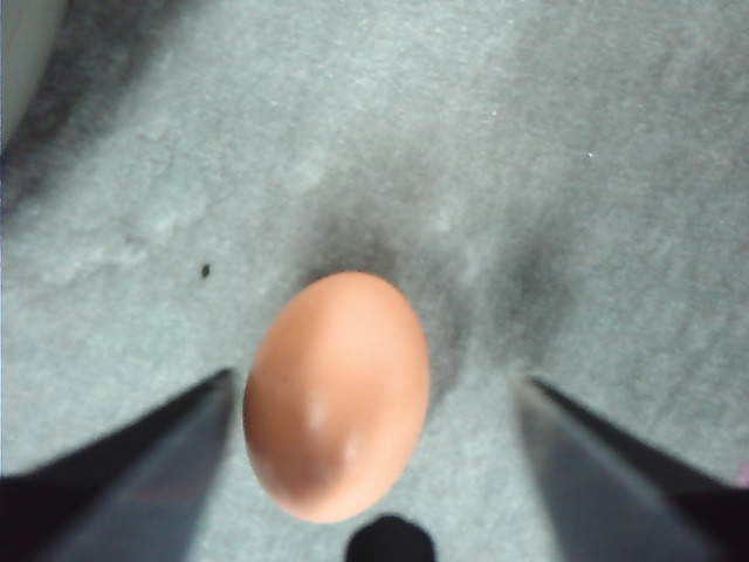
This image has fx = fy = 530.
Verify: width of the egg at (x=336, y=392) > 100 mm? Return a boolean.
False

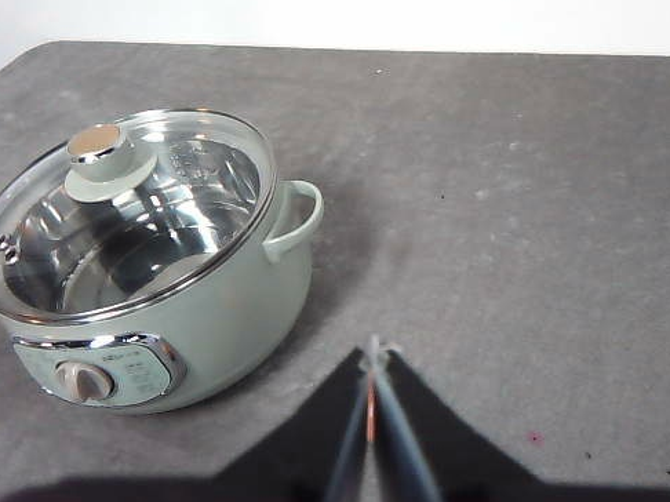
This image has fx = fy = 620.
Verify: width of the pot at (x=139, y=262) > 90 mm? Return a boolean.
True

